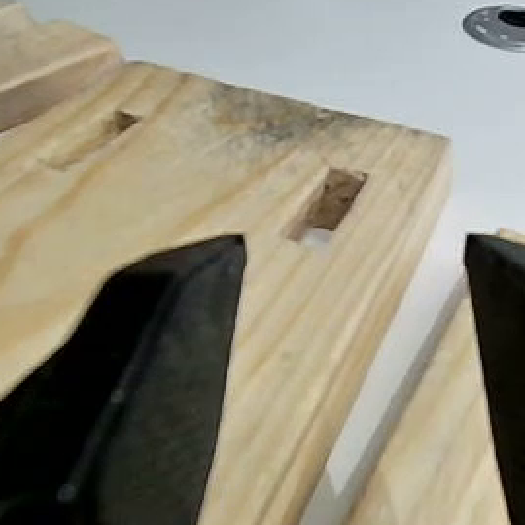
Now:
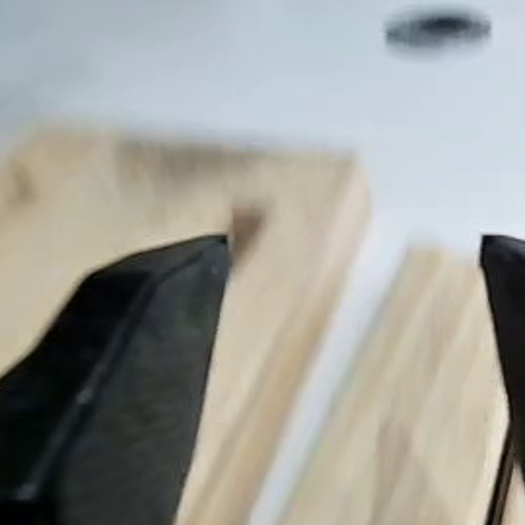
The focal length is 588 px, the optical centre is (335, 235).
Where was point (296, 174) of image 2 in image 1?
[387, 142]
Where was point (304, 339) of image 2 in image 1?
[389, 295]
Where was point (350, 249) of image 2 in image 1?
[431, 221]
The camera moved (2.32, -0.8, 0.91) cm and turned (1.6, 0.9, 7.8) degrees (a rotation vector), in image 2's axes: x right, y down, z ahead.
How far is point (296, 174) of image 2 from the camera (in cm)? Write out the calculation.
Match in image 1: (387, 142)
Lens distortion: small
Without the rotation = (387, 142) rotated by (-1.6, -0.9, -7.8) degrees = (366, 153)
Shift in x = 366 - 296 = 70 px
Pixels from centre = 366 - 335 = 31 px
Depth = (focal length · move right - pixels from centre · move ahead) / shift = (588 · 2.32 - 31 · 0.91) / 70 = (1364.16 - 28.21) / 70 = 1335.95 / 70 = 19.1 cm
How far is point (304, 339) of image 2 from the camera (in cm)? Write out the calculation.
Match in image 1: (389, 295)
Lens distortion: small
Without the rotation = (389, 295) rotated by (-1.6, -0.9, -7.8) degrees = (389, 304)
Shift in x = 389 - 304 = 85 px
Pixels from centre = 389 - 335 = 54 px
Depth = (focal length · move right - pixels from centre · move ahead) / shift = (588 · 2.32 - 54 · 0.91) / 85 = (1364.16 - 49.14) / 85 = 1315.02 / 85 = 15.5 cm
